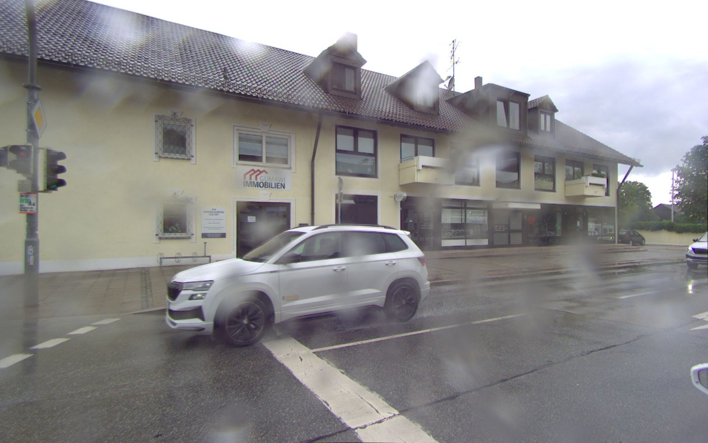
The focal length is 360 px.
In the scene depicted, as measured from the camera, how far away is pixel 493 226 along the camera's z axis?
2093 cm

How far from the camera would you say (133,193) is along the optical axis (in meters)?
12.2

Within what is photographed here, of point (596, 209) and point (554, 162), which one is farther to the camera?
point (596, 209)

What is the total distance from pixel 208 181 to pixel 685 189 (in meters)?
46.7

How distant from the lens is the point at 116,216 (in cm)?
1202

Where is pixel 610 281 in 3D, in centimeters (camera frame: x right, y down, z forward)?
(714, 155, 1019)

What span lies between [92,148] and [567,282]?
49.4 feet

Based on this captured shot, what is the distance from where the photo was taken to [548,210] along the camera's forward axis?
104 feet

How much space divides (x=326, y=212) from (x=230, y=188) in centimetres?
407

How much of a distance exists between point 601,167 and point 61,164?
31614 mm

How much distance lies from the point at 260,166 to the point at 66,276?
7138mm

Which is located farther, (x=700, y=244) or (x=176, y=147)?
(x=700, y=244)

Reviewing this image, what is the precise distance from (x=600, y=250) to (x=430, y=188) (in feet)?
41.1

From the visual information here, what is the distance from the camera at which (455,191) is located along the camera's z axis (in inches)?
768

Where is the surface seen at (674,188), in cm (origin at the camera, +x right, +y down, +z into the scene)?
(3371, -359, 3854)

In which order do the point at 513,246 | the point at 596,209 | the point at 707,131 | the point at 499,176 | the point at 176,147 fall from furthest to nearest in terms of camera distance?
1. the point at 707,131
2. the point at 596,209
3. the point at 499,176
4. the point at 513,246
5. the point at 176,147

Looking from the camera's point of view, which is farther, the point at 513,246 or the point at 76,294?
the point at 513,246

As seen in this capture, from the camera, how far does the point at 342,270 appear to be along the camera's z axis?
18.1 ft

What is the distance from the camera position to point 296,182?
15.1 m

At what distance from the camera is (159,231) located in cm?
1270

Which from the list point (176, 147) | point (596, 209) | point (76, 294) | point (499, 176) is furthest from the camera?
point (596, 209)

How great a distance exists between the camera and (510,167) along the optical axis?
22.8 meters

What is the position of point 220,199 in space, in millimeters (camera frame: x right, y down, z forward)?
(-5117, -897, 13629)
